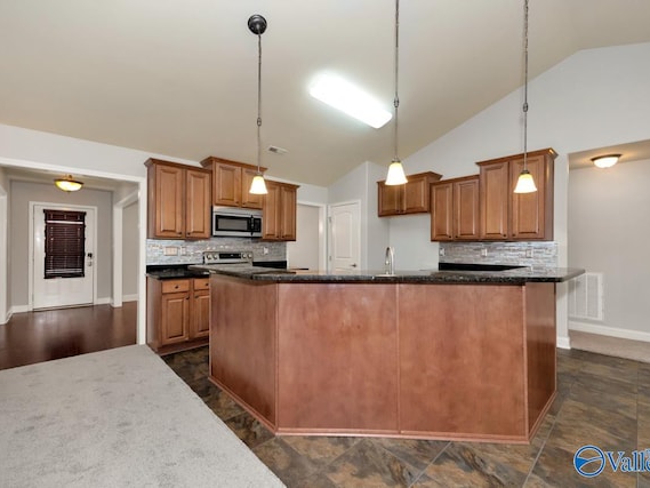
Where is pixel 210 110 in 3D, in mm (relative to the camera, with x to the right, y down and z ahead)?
(-1258, -1475, 3364)

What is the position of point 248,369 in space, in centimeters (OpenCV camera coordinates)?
(-57, 95, 229)

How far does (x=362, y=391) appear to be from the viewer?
1.97m

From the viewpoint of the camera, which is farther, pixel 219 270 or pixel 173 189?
pixel 173 189

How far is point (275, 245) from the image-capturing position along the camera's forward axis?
5.16 metres

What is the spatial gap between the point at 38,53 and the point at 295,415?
335 cm

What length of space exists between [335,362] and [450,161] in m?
3.84

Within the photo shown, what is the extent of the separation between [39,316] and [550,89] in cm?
846

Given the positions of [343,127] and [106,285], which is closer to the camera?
[343,127]

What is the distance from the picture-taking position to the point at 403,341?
1.94 metres

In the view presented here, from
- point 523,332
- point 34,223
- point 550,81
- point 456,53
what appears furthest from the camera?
point 34,223

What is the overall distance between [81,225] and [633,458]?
8.22 m

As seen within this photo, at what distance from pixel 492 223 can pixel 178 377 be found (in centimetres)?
396

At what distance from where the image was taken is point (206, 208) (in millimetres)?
4038

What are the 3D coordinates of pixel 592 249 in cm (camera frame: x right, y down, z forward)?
(376, 8, 425)

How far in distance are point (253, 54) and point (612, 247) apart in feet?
16.6

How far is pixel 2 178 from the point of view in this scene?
435 centimetres

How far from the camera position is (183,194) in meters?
3.86

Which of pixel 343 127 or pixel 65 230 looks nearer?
pixel 343 127

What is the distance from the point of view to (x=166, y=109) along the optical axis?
127 inches

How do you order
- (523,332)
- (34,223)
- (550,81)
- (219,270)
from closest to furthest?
1. (523,332)
2. (219,270)
3. (550,81)
4. (34,223)

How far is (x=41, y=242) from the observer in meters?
5.79

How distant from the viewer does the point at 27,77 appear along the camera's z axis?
8.45ft
